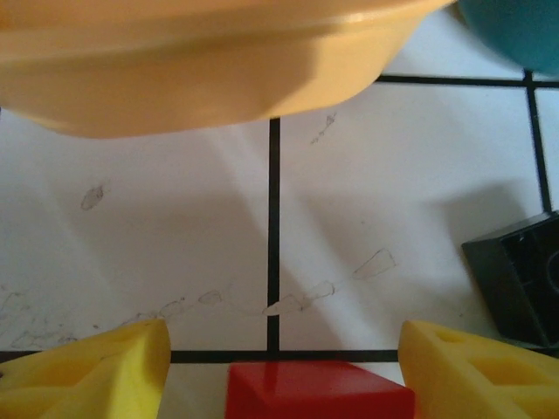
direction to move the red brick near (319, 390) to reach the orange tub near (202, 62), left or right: left
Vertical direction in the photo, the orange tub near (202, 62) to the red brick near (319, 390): down.
